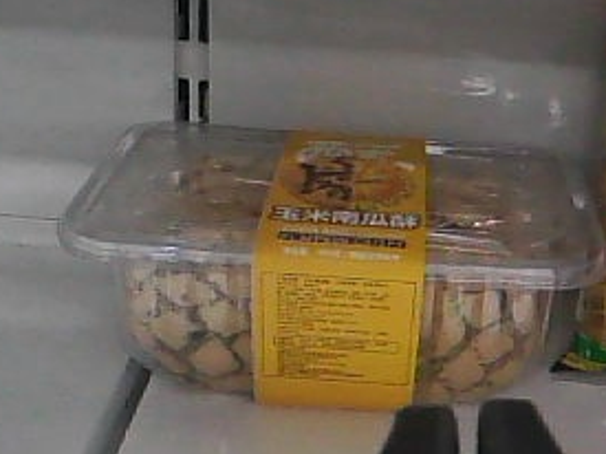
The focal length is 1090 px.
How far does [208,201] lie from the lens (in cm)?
50.7

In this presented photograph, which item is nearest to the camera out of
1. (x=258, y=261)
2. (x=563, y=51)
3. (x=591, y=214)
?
(x=258, y=261)

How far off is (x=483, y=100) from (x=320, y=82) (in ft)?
0.293

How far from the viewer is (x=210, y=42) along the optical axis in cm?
59.5

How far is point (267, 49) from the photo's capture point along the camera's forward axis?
1.943 ft

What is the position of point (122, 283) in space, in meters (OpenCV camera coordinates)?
(-0.080, 0.025, 0.506)

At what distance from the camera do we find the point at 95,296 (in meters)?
0.616

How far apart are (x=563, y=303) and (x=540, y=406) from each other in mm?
56

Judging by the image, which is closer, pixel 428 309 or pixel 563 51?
pixel 428 309

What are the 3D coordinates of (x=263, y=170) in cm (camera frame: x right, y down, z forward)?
(-1.9, -2.7, 53.6)

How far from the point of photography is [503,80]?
579 millimetres

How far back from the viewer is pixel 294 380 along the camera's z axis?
50.0cm

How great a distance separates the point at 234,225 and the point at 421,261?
8.6cm

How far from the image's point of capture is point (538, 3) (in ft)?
1.833

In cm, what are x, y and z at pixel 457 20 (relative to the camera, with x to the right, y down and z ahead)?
(8.1, -10.9, 56.9)

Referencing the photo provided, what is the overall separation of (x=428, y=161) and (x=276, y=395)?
0.471ft

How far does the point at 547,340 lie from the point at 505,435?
450 millimetres

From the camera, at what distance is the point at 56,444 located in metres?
0.498

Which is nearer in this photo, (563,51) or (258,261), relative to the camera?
(258,261)

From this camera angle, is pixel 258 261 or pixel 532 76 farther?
pixel 532 76

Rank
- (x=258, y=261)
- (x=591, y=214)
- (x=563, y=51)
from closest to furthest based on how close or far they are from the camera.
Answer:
(x=258, y=261), (x=591, y=214), (x=563, y=51)

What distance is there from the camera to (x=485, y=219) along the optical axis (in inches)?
19.64

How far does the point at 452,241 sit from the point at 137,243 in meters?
0.134
